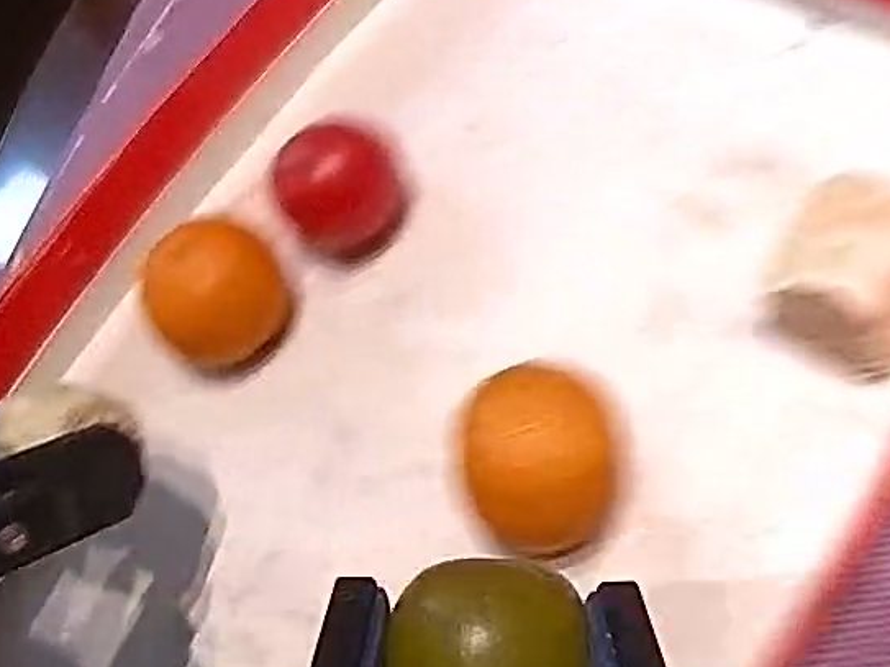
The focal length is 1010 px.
Q: Which has more distance from the camera: the green fruit seen at column 485, row 639 or the red fruit seen at column 340, row 189? Answer in JSON.
A: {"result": "red fruit"}
Q: Give me the width of the red fruit seen at column 340, row 189, please. [inches] Answer in JSON.
A: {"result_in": 1.1}
Q: Can you estimate how far the red fruit seen at column 340, row 189 is from the green fruit seen at column 485, row 639 (inches)? Answer in JSON.
A: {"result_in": 5.6}
